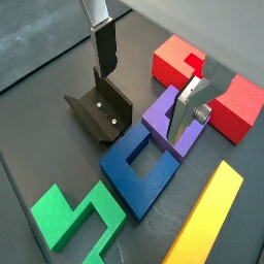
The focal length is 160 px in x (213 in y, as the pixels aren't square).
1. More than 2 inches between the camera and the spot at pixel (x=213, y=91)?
yes
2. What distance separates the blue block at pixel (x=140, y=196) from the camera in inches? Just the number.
9.9
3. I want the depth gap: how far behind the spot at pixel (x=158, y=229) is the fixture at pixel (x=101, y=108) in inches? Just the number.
3.9
